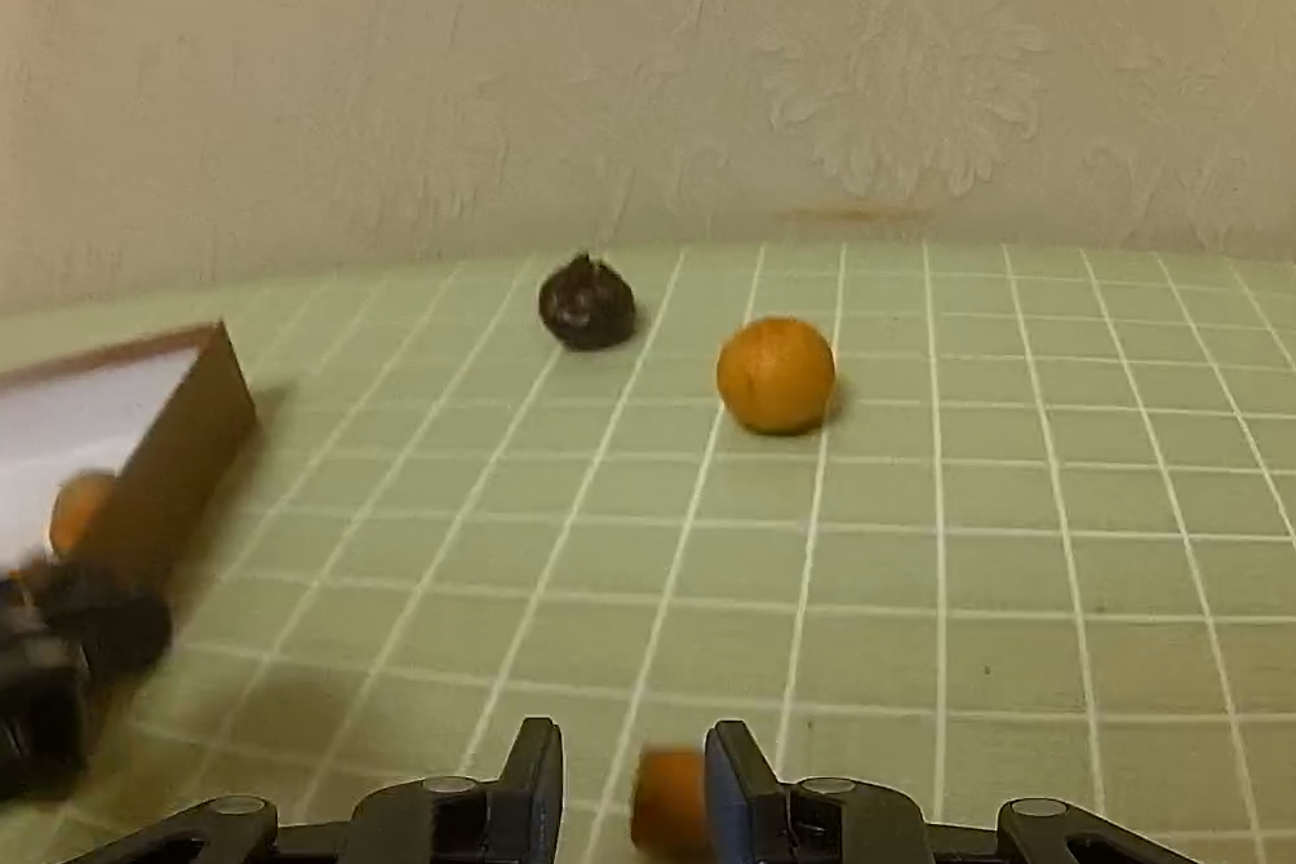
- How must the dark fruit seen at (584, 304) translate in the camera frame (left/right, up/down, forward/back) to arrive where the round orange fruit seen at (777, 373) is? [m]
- 0.066 m to the right / 0.039 m down / 0.078 m back
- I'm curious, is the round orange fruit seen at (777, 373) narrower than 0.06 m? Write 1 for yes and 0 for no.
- 1
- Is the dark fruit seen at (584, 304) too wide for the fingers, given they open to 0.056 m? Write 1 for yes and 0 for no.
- 0
